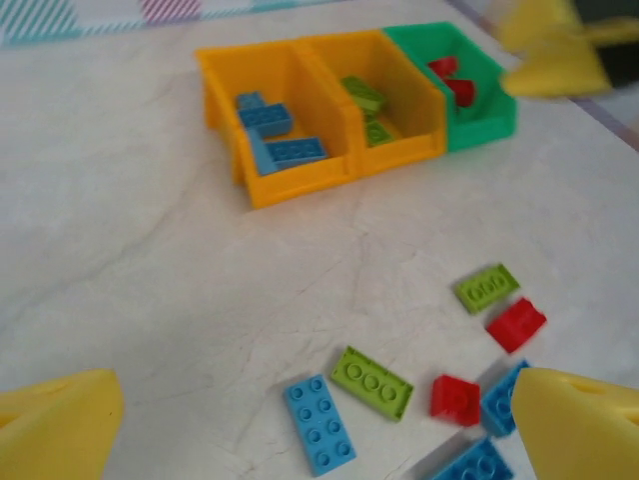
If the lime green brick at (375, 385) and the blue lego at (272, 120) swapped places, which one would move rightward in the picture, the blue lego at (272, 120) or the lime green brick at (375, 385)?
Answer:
the blue lego
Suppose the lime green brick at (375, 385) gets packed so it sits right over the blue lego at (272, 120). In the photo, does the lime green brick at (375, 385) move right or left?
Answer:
left
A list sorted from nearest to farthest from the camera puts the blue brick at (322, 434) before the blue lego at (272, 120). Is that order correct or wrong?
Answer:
correct
